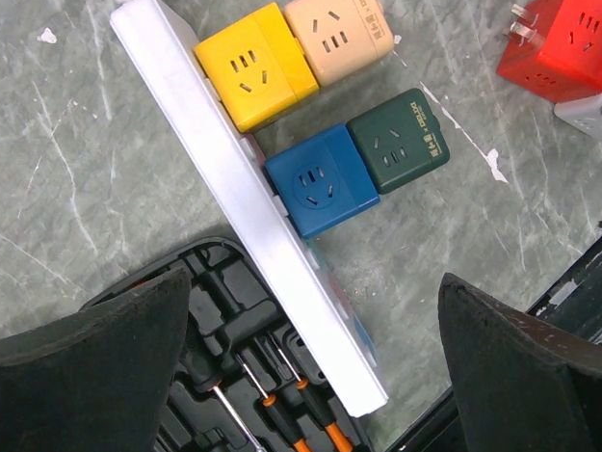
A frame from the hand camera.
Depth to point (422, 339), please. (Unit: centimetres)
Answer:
36.5 cm
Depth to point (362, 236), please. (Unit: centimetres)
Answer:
34.8 cm
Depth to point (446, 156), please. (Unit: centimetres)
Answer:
28.2 cm
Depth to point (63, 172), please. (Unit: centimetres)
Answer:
32.8 cm
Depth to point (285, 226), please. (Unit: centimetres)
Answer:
26.3 cm
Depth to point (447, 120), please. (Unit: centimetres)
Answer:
33.7 cm
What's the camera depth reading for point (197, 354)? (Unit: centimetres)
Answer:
32.4 cm
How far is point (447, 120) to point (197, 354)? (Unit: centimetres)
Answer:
27.3 cm
